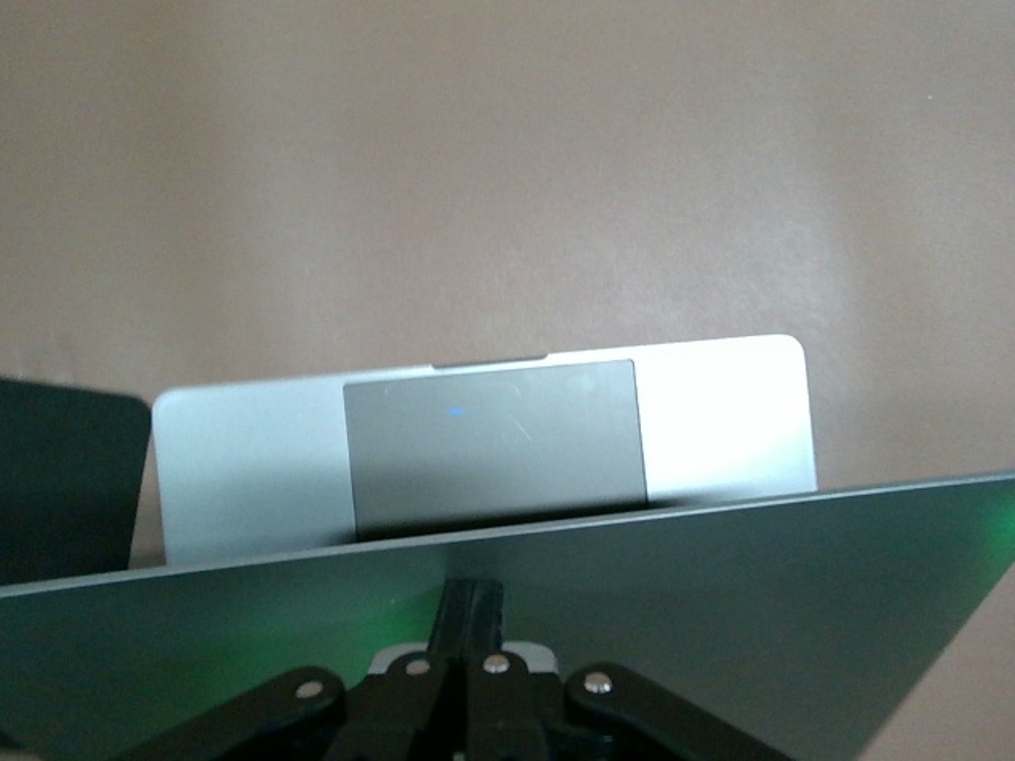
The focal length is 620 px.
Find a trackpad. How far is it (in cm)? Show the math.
Location: (490, 446)
Opposite edges: (349, 462), (639, 435)
Size in the image = √((639 − 349)² + (462 − 435)²) = 291 px
Actual size ≈ 13.6 cm
Distance = focal length × actual size / size in the image = 620 × 13.6 / 291 = 29.0 cm
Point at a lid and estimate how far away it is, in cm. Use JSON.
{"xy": [762, 619], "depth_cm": 18.2}
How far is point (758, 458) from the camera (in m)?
0.297
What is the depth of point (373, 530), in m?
0.279
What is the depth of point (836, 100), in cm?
31.1
